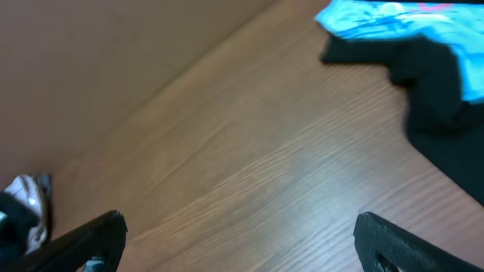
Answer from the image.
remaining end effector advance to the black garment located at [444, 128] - 24 centimeters
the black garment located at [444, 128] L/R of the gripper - right
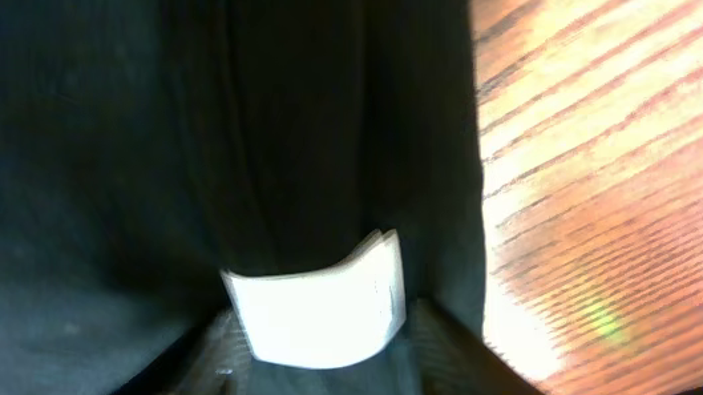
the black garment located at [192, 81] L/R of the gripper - left
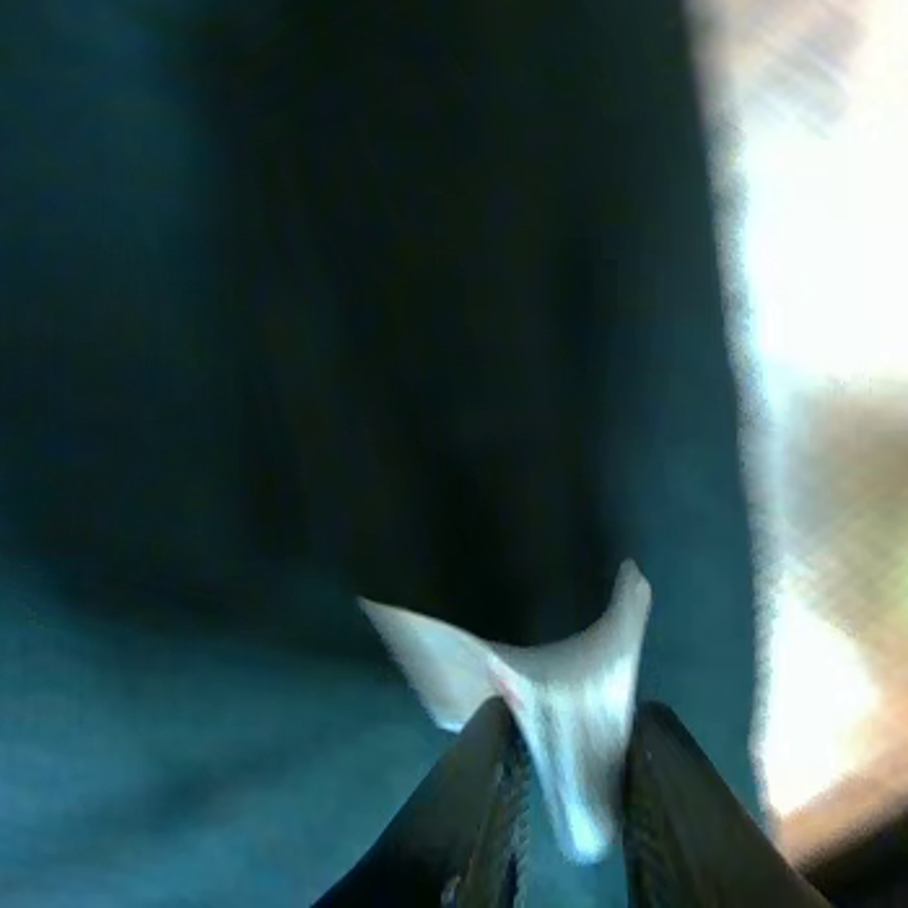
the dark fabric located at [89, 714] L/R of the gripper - left
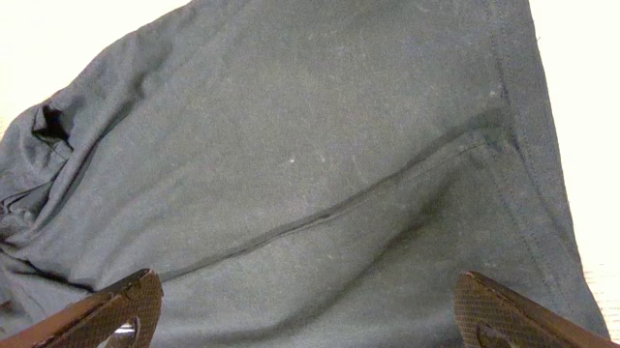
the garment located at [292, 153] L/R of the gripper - left
